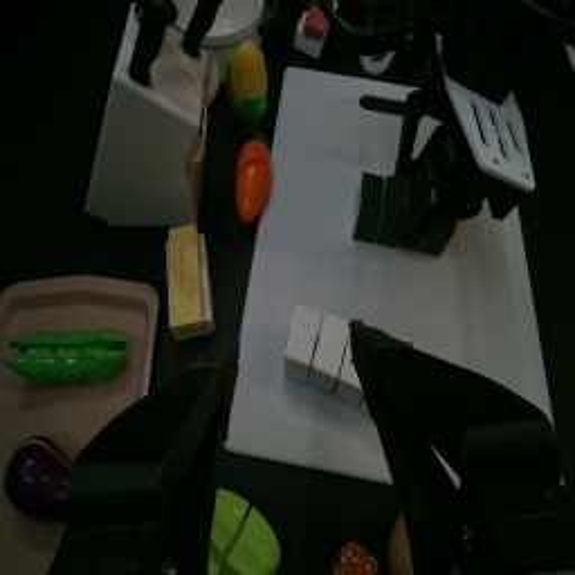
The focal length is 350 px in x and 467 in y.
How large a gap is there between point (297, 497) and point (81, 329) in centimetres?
21.7

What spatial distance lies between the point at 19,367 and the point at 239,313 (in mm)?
175

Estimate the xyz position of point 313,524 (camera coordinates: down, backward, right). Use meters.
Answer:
(0.132, -0.263, 0.019)

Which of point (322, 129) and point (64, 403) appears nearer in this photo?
point (64, 403)

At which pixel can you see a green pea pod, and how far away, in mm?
(66,353), 277 mm

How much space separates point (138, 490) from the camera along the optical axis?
0.226ft

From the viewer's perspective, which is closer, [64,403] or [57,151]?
[64,403]

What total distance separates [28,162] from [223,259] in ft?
0.78

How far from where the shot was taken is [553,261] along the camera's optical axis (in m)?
0.35

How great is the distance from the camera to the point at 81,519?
0.224 feet

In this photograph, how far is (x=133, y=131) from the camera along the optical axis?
0.27 m

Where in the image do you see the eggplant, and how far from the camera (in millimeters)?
[39, 475], 235 millimeters

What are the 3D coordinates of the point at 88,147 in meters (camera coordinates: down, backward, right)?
(-0.121, -0.390, -0.223)

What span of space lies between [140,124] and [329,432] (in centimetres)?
23.4

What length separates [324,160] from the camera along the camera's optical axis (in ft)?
1.29

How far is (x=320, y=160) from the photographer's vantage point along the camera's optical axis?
392mm

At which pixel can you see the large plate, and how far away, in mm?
(93,416), 284 mm

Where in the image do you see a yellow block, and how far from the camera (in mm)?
(194, 281), 299 mm

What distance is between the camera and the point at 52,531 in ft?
0.83

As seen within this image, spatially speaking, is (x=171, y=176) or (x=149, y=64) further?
(x=171, y=176)

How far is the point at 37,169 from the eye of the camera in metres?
0.38
